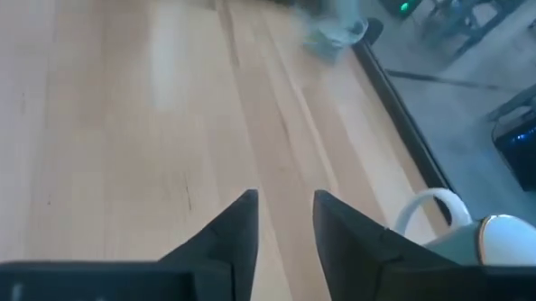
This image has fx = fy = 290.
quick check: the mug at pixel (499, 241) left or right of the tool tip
right
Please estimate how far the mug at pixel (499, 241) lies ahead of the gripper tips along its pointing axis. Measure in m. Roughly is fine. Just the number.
0.07
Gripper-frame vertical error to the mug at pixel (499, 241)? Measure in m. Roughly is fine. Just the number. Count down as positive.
0.06
